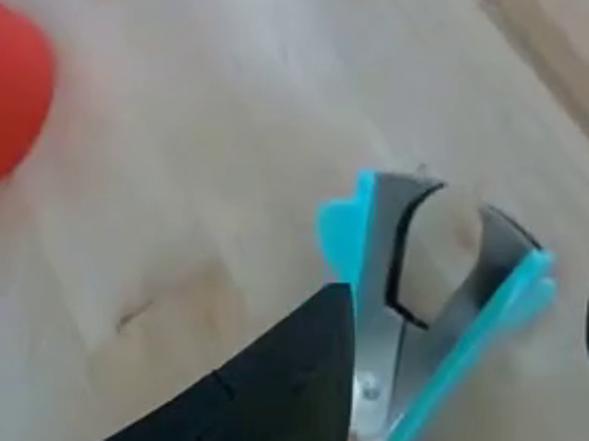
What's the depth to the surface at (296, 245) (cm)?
That's 16.7 cm.
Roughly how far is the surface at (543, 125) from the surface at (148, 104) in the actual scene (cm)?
Roughly 10.7 cm in a straight line.
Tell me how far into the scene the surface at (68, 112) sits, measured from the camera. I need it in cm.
The surface at (68, 112) sits about 20.9 cm away.
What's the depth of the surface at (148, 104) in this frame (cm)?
Somewhere near 19.7 cm.
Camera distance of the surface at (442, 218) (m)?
Close to 0.152 m.
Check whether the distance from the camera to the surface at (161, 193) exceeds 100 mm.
Yes.
